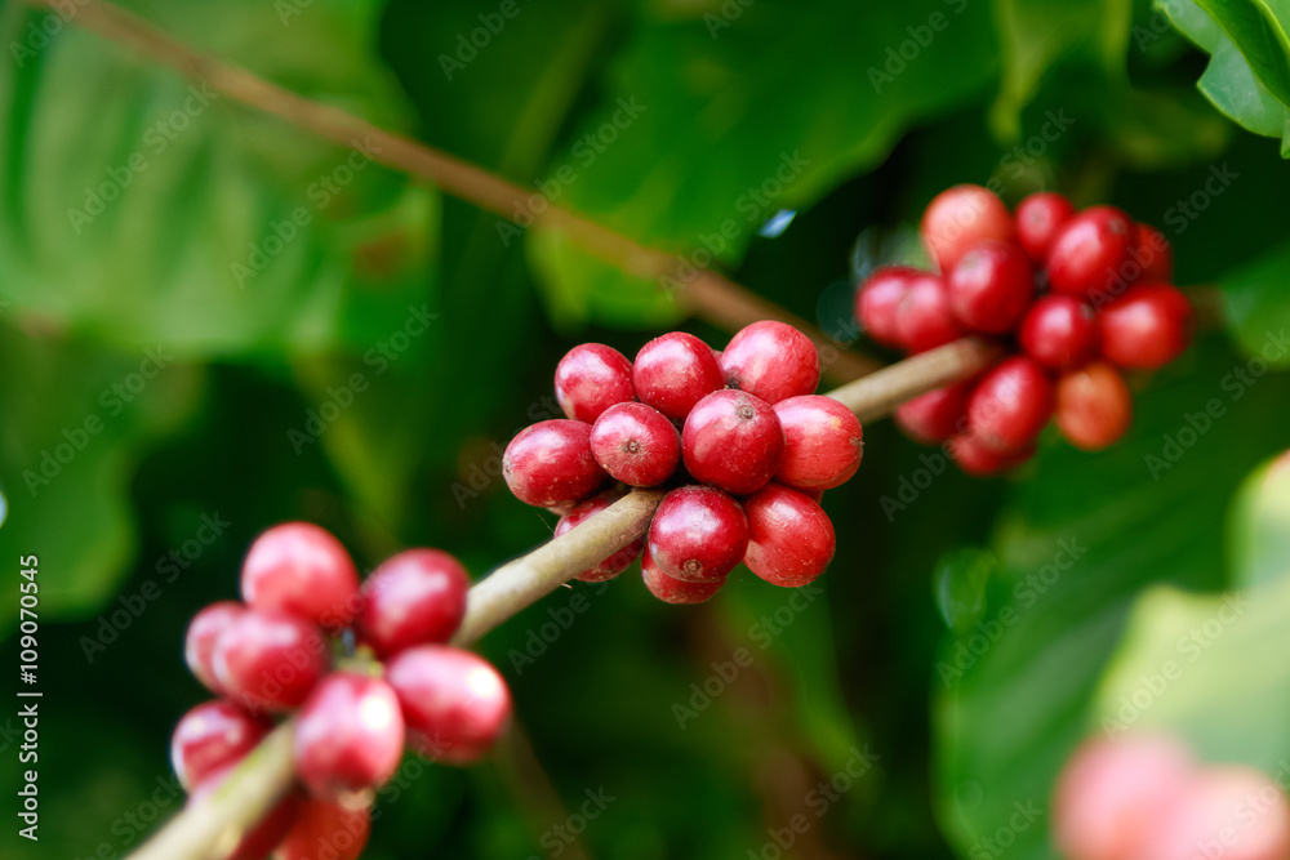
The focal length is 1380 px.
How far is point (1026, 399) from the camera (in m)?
0.240
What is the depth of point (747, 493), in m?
0.188
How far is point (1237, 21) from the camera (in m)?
0.206
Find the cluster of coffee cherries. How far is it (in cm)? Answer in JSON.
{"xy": [695, 453], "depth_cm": 18.2}
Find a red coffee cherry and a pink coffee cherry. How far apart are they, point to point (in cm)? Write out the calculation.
Red coffee cherry: at (348, 736), depth ≈ 15.3 cm
Pink coffee cherry: at (449, 702), depth ≈ 16.5 cm
Gap across the image ≈ 1.0 cm
Depth gap = 16.5 - 15.3 = 1.2 cm
Straight-line distance = √(gap across the image² + depth gap²) = √(1.0² + 1.2²) = 1.6 cm
